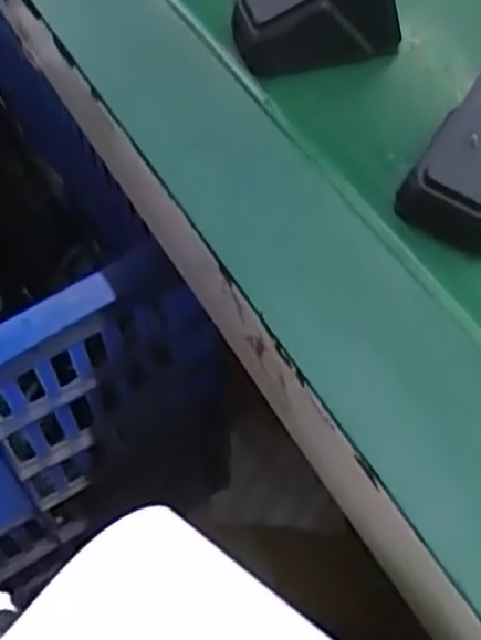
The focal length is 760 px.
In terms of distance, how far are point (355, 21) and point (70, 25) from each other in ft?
0.53

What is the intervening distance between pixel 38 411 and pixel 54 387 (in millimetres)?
16

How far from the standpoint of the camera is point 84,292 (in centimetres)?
35.8

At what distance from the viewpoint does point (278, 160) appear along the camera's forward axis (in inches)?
13.86

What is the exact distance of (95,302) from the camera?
0.35 meters

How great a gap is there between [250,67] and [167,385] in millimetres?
313

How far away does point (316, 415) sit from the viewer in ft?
0.78

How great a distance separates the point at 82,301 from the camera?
0.35 meters

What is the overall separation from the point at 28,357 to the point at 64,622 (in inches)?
6.32

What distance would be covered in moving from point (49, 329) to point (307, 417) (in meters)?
0.16

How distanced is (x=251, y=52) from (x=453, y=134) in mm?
97

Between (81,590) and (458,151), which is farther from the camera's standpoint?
(458,151)

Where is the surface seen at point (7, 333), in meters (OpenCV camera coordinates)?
(-0.105, 0.006, 0.345)

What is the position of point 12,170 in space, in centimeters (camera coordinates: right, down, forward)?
(-20.8, -13.6, 68.8)

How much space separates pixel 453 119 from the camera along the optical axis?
25.8cm

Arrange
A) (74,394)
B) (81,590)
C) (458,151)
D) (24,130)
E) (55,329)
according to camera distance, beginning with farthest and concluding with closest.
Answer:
(24,130) > (74,394) > (55,329) > (458,151) > (81,590)

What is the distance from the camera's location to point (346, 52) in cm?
31.4

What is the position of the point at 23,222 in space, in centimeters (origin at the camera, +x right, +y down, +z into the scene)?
(-19.8, -8.9, 69.1)

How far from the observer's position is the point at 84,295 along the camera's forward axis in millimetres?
357

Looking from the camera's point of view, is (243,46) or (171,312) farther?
(171,312)

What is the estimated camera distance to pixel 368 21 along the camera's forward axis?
0.30 metres

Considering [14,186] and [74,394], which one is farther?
[14,186]

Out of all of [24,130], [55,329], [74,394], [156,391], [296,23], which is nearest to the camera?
[296,23]
